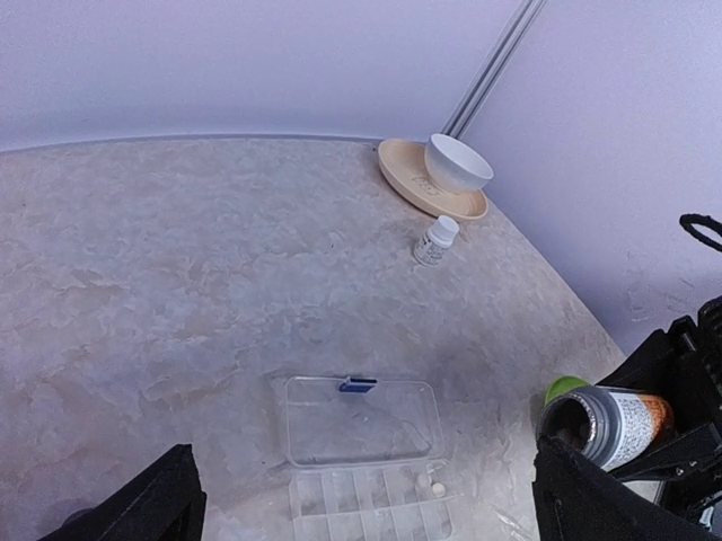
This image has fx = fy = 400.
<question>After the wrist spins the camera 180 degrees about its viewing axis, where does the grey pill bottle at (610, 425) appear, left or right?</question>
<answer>left</answer>
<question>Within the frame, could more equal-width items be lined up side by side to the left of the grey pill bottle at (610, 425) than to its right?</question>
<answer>yes</answer>
